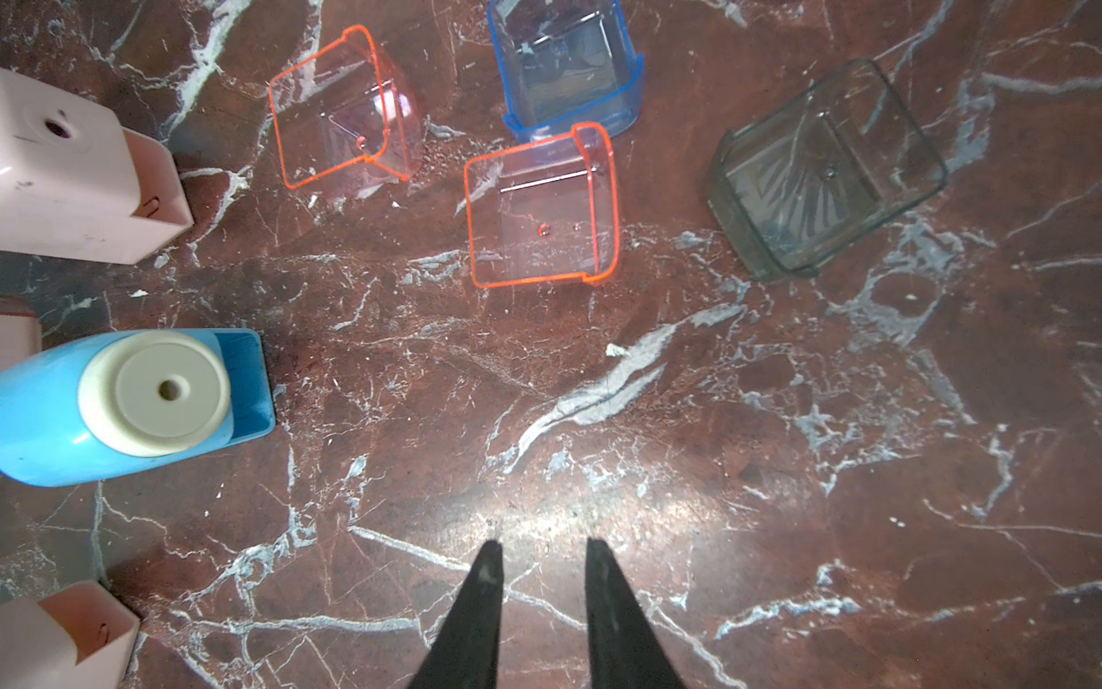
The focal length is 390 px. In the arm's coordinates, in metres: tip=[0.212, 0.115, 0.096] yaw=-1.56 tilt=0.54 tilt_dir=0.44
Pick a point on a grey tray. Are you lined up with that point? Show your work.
Grey tray: pixel (826, 171)
Spot straight below the gripper: (590, 461)
Error right in the image ≈ 0.095 m
Error up in the image ≈ 0.116 m
Image right, in the arm's axes = (cos(yaw), sin(yaw)) = (cos(-1.56), sin(-1.56)) = (0.011, -1.000)
Image up, in the arm's axes = (-sin(yaw), cos(yaw)) = (1.000, 0.011)
Move = error right × image right + error up × image up = 0.095 × (0.011, -1.000) + 0.116 × (1.000, 0.011) = (0.117, -0.094) m
New position = tip + move = (0.212, 0.115) + (0.117, -0.094) = (0.329, 0.021) m
Distance to move = √(0.117² + (-0.094)²) = 0.150 m
Lined up (within 0.02 m)? 0.150 ≥ 0.02, so no
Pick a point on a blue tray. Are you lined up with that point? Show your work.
Blue tray: pixel (566, 67)
Spot straight below the gripper: (590, 461)
Error right in the image ≈ -0.011 m
Error up in the image ≈ 0.169 m
Image right, in the arm's axes = (cos(yaw), sin(yaw)) = (cos(-1.56), sin(-1.56)) = (0.011, -1.000)
Image up, in the arm's axes = (-sin(yaw), cos(yaw)) = (1.000, 0.011)
Move = error right × image right + error up × image up = -0.011 × (0.011, -1.000) + 0.169 × (1.000, 0.011) = (0.169, 0.013) m
New position = tip + move = (0.212, 0.115) + (0.169, 0.013) = (0.381, 0.128) m
Distance to move = √(0.169² + 0.013²) = 0.169 m
Lined up (within 0.02 m)? 0.169 ≥ 0.02, so no
